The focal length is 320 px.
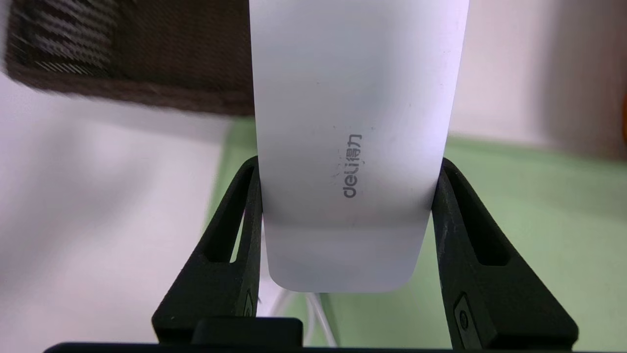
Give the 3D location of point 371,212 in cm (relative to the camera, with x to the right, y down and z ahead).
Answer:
(2.1, 1.2, 11.8)

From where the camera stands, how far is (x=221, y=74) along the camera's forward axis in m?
0.334

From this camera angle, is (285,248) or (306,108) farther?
(285,248)

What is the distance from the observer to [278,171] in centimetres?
11.2

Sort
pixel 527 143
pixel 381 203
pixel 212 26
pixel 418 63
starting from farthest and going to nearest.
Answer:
pixel 212 26
pixel 527 143
pixel 381 203
pixel 418 63

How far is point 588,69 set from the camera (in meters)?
0.255

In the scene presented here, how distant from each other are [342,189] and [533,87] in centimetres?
24.2

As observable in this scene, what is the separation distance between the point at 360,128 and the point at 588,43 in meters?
0.274

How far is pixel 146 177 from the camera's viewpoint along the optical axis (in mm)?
358

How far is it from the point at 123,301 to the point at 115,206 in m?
0.106

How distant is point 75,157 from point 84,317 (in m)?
0.191

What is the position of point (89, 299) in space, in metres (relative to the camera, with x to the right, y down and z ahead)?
(-0.256, 0.137, 0.356)

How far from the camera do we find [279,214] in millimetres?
121

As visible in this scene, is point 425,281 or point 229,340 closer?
point 229,340

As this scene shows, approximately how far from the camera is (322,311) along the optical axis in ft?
0.903

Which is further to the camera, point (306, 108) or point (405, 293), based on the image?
point (405, 293)

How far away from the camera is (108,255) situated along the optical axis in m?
0.358

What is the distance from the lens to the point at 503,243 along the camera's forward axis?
0.085 meters

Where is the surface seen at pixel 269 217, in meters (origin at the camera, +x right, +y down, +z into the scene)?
(-0.018, 0.015, 0.122)

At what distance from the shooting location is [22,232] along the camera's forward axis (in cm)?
39.9

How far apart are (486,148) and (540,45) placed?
0.329 feet

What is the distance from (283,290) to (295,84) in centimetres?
20.8

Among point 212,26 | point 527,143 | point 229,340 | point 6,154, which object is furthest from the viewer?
point 6,154
